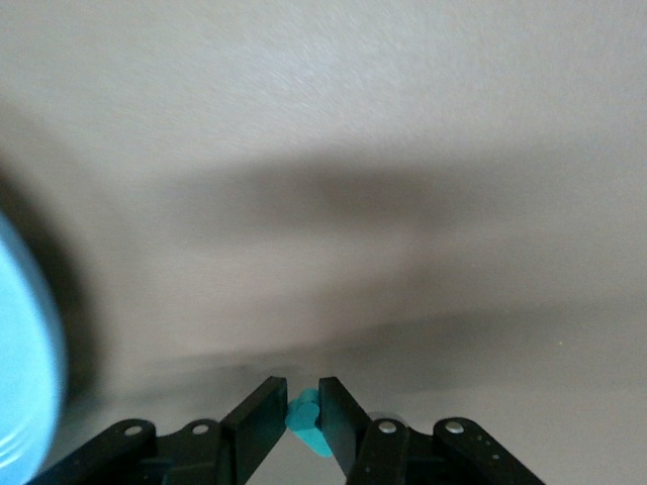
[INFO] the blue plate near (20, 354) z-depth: 6.3 in.
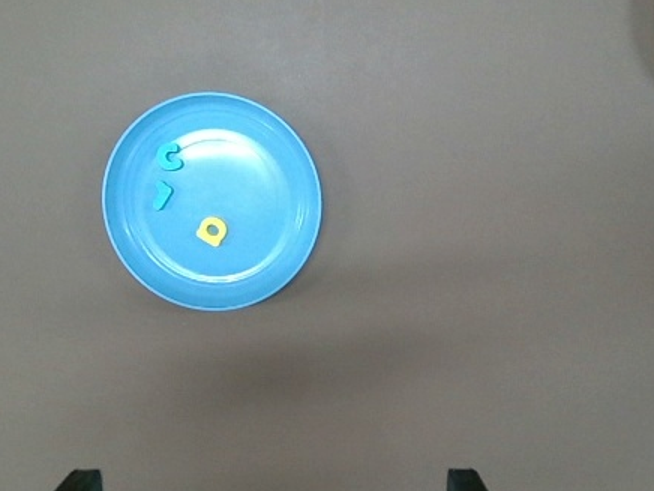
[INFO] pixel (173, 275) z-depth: 21.5 in.
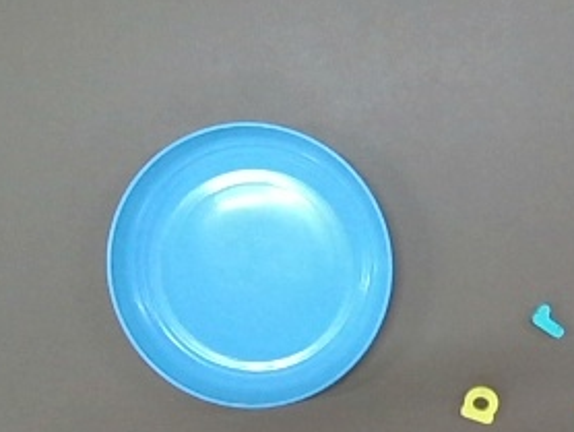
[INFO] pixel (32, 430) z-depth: 23.9 in.
